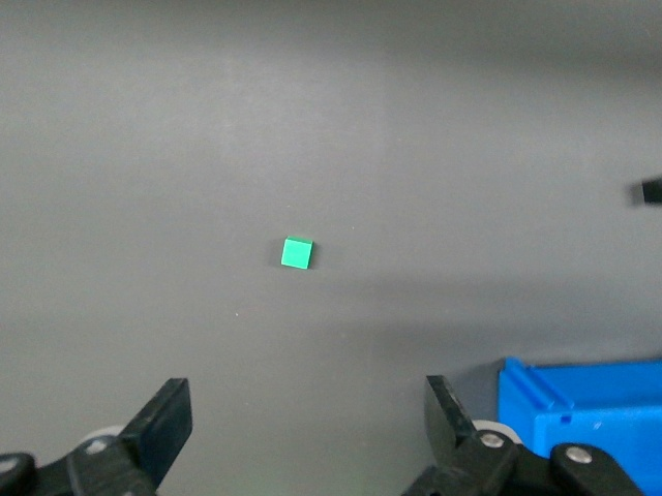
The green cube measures 3.8 centimeters across.
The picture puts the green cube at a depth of 55.8 centimeters.
